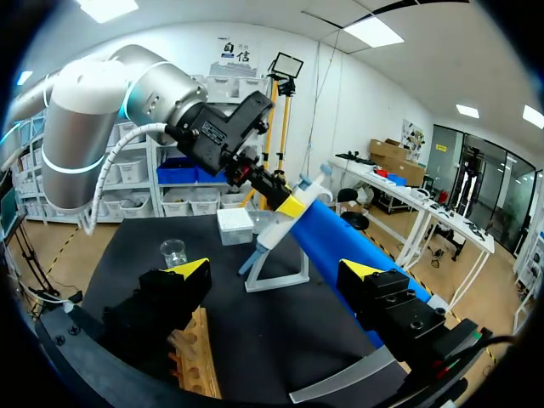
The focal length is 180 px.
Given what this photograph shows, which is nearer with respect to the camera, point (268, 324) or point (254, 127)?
point (254, 127)

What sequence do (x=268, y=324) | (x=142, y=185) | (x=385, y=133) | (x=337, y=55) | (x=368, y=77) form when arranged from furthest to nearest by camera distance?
(x=385, y=133) > (x=368, y=77) > (x=337, y=55) > (x=142, y=185) > (x=268, y=324)

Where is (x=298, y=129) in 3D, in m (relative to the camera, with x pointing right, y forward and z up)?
(0.323, 2.380, 0.968)

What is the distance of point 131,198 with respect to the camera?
64.62 inches

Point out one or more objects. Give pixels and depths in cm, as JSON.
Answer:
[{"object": "pipette", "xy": [280, 226], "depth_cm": 25.0}]

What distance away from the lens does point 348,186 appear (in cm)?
300.3

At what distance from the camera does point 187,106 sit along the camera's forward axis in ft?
0.55

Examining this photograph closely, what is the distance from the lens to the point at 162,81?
14.7cm

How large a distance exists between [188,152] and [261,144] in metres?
1.65

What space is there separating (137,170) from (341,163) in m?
2.41

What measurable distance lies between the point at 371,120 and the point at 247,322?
3478 millimetres

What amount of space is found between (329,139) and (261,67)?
4.882 feet

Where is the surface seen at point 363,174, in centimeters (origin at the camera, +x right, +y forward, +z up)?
(98.5, 183.9, 26.9)

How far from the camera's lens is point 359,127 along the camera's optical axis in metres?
2.71

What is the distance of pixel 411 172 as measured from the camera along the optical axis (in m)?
2.41

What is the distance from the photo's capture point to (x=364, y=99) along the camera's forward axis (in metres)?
2.52

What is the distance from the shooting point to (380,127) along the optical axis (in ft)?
9.34

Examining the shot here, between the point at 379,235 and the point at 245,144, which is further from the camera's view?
the point at 379,235
